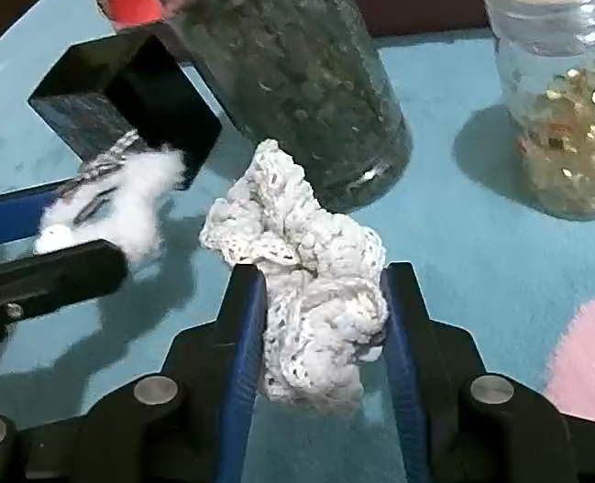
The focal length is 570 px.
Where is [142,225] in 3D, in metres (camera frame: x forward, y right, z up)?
(0.177, -0.050, 0.004)

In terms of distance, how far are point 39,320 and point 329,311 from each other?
0.181m

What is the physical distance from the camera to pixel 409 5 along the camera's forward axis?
0.744 ft

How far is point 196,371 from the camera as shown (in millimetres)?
89

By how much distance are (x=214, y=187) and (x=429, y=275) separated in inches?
4.43

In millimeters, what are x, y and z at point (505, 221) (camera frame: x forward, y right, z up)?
(172, 66, 5)

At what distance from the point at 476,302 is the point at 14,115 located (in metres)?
0.414

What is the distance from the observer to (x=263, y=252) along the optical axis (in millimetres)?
136

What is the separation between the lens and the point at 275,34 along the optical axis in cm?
15.2

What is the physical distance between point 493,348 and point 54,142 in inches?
12.28

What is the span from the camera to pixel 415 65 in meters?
0.238

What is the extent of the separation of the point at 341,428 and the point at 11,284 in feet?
0.342

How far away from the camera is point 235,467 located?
0.080 m

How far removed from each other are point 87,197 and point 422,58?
0.154 meters

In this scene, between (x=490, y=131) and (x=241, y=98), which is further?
(x=490, y=131)

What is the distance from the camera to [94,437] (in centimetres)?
7.1

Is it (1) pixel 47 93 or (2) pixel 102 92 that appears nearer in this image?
(2) pixel 102 92

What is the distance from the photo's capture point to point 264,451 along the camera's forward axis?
0.162 metres

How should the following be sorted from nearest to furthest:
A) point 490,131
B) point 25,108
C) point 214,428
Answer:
point 214,428
point 490,131
point 25,108

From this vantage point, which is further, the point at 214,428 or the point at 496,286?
the point at 496,286

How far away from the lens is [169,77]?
0.237m

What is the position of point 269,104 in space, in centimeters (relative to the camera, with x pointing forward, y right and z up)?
(16.9, -0.9, 4.2)

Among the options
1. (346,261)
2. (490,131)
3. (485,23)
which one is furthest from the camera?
(485,23)
